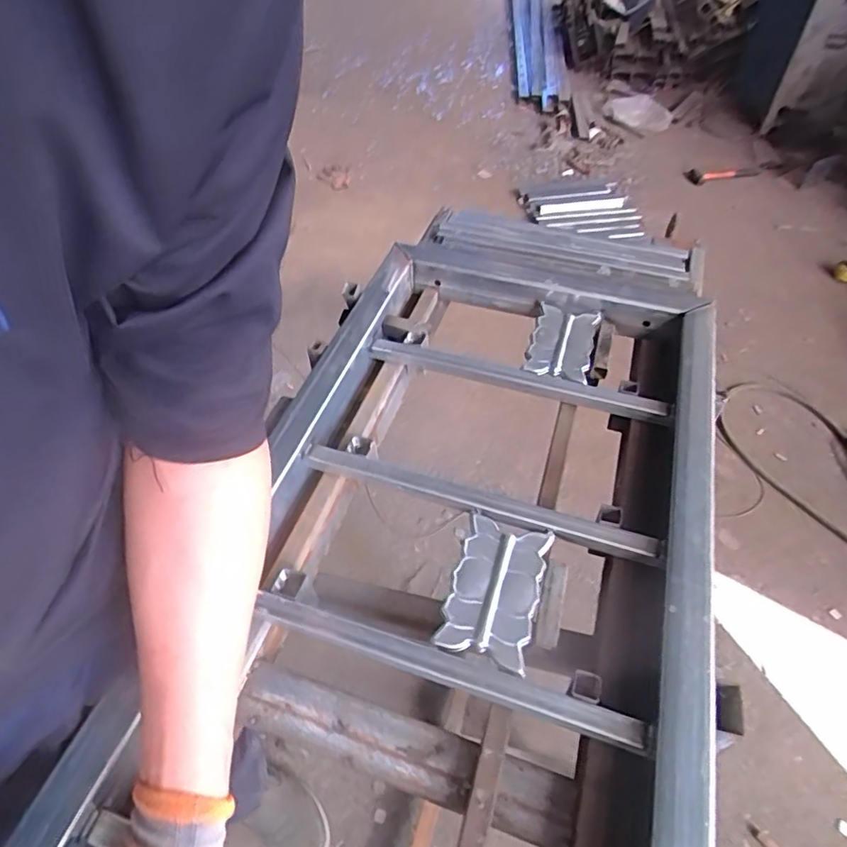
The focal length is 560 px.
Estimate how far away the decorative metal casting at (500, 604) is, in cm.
50.7
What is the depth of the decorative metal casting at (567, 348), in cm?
71.7
